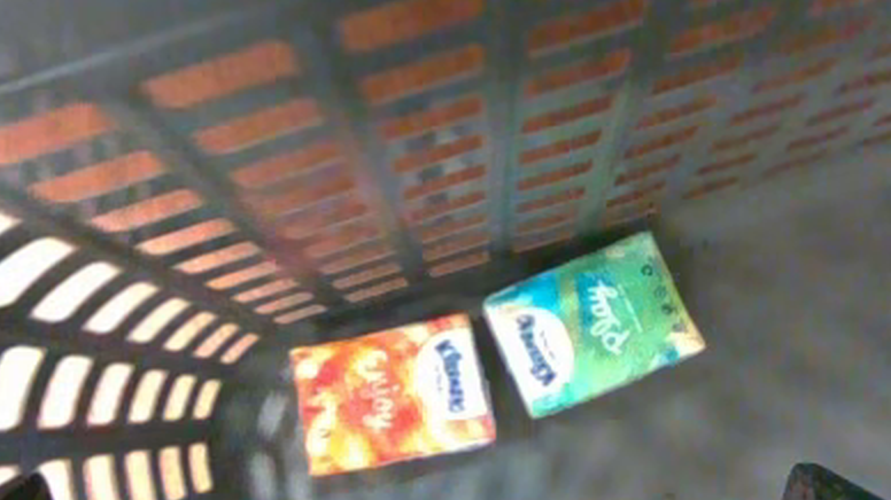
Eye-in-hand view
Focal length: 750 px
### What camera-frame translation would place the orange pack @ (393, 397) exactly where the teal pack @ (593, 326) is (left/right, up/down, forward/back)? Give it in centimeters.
right 8 / up 3 / back 0

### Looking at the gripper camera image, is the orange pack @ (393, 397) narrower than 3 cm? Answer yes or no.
No

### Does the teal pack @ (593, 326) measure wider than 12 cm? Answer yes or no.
No

